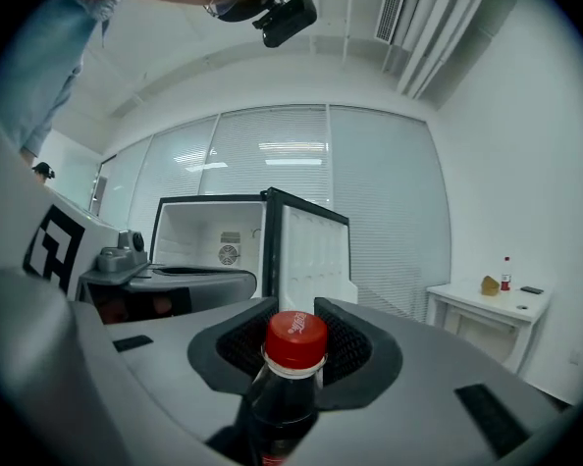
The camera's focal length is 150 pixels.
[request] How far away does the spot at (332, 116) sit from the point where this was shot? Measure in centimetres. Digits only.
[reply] 111.0
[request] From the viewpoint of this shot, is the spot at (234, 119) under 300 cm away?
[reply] yes
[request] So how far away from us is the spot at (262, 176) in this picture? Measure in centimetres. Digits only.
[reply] 110.4
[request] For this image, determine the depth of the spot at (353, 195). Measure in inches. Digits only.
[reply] 40.3
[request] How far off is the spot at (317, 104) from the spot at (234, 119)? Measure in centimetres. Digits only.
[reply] 84.2
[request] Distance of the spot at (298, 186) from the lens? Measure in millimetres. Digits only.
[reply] 1067
